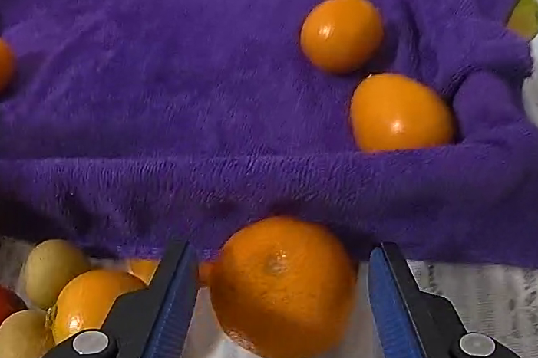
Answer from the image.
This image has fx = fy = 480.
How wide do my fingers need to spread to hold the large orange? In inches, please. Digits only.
1.6

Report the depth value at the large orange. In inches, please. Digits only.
4.5

